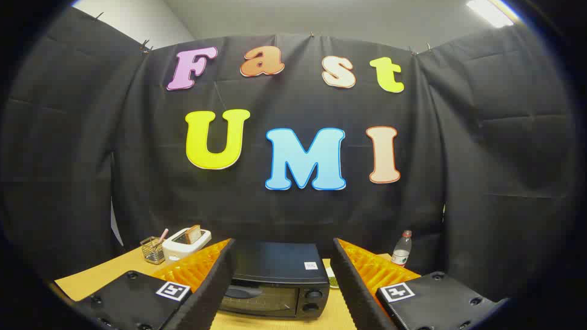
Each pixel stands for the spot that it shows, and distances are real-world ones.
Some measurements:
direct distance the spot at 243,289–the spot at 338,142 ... 29.0 inches.
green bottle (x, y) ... Not in view.
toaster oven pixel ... 274,281
